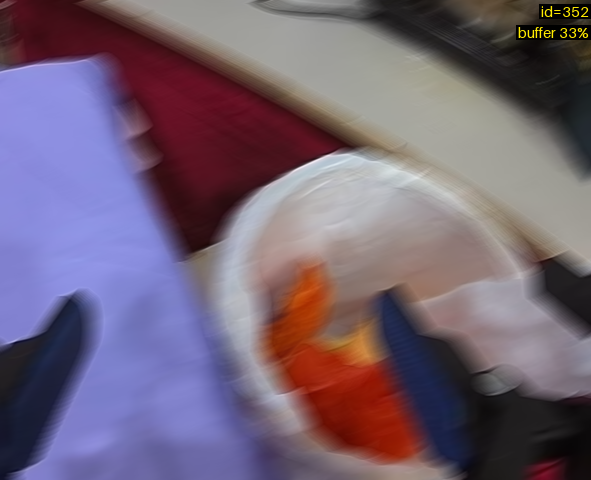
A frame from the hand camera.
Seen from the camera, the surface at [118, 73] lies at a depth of 603 mm.
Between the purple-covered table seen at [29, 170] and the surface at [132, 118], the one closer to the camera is the purple-covered table seen at [29, 170].
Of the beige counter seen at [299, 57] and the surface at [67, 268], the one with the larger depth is the beige counter seen at [299, 57].
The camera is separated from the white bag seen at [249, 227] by 275 mm.
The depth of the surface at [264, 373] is 232 mm.
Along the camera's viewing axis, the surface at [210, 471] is 222 mm out.
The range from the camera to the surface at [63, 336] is 91 mm.
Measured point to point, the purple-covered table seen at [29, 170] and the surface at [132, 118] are 216 mm apart.
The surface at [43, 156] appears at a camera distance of 308 mm.
